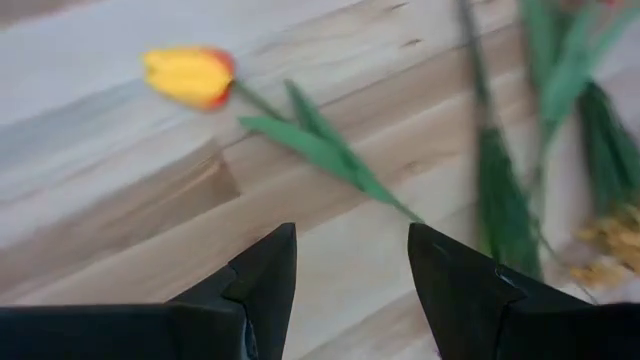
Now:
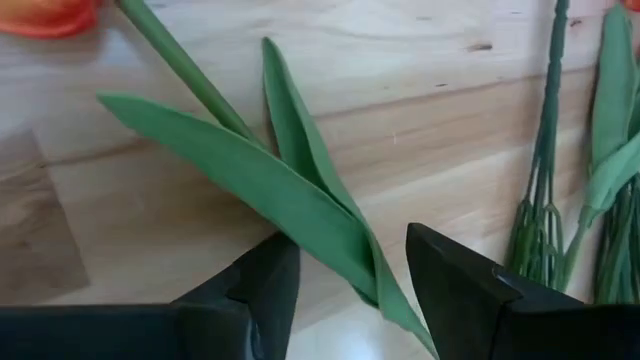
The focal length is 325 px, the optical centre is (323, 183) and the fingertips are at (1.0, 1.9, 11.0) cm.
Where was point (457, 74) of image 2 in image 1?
[399, 63]
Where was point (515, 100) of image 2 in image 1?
[450, 64]
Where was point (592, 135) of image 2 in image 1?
[533, 67]
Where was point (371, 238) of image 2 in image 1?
[354, 155]
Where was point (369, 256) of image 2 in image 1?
[351, 165]
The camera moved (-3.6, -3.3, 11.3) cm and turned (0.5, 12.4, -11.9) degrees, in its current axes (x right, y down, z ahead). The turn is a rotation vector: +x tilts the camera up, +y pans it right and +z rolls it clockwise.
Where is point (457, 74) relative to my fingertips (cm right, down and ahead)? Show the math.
Match in image 1: (399, 63)
Lens distortion: small
Without the rotation = (399, 63) rotated by (-0.5, -12.4, 11.9) degrees = (349, 81)
Parallax in x = 349 - 457 = -108 px
Pixels from centre = 349 - 323 = 26 px
Depth = (focal length * move right - pixels from centre * move ahead) / parallax = (325 * (-3.6) - 26 * 11.3) / (-108) = (-1170 - 293.8) / (-108) = -1463.8 / (-108) = 13.6 cm
Right of the camera = (x - centre x) * depth / focal length = (457 - 323) * 13.6 / 325 = 5.6 cm
Down from the camera = (y - centre y) * depth / focal length = (74 - 183) * 13.6 / 325 = -4.6 cm
Offset = (right, down, depth) - fingertips = (5.6, -4.6, 13.6) - (1.0, 1.9, 11.0) = (4.6, -6.5, 2.6) cm
Would the fingertips close on that exact spot? no
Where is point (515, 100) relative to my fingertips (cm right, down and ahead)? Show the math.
Match in image 1: (450, 64)
Lens distortion: small
Without the rotation = (450, 64) rotated by (-0.5, -12.4, 11.9) degrees = (394, 94)
Parallax in x = 394 - 515 = -121 px
Pixels from centre = 394 - 323 = 71 px
Depth = (focal length * move right - pixels from centre * move ahead) / parallax = (325 * (-3.6) - 71 * 11.3) / (-121) = (-1170 - 802.3) / (-121) = -1972.3 / (-121) = 16.3 cm
Right of the camera = (x - centre x) * depth / focal length = (515 - 323) * 16.3 / 325 = 9.6 cm
Down from the camera = (y - centre y) * depth / focal length = (100 - 183) * 16.3 / 325 = -4.2 cm
Offset = (right, down, depth) - fingertips = (9.6, -4.2, 16.3) - (1.0, 1.9, 11.0) = (8.6, -6.1, 5.3) cm
Would the fingertips close on that exact spot? no
